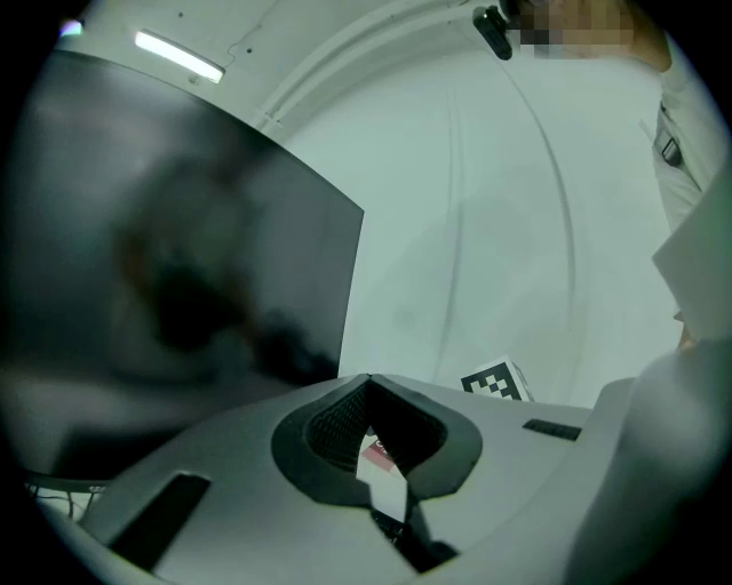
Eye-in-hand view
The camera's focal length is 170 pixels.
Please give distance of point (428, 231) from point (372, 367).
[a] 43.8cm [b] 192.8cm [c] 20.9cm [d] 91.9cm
a
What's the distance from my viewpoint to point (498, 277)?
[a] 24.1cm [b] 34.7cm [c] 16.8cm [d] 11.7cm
b
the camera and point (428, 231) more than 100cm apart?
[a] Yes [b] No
b
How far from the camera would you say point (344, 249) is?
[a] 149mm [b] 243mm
b
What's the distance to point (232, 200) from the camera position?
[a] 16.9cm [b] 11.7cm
b
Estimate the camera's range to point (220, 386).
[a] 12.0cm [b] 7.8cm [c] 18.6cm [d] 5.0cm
a
